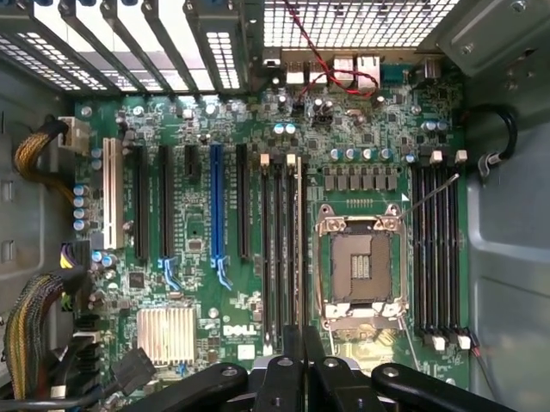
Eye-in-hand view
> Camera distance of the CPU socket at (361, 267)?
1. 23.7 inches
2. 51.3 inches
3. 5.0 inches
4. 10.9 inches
4.
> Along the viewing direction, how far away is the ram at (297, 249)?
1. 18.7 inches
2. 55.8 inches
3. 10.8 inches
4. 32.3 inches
3.
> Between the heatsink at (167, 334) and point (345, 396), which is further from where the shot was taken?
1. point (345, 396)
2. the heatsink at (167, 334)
2.
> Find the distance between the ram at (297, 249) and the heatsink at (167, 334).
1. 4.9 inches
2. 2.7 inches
1.
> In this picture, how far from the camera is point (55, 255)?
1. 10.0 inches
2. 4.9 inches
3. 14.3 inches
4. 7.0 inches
1.
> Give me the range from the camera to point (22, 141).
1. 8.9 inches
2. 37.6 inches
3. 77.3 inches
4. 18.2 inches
1.
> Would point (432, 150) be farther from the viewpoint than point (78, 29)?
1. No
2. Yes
2.
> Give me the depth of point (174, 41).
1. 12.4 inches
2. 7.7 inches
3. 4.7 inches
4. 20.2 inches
2.
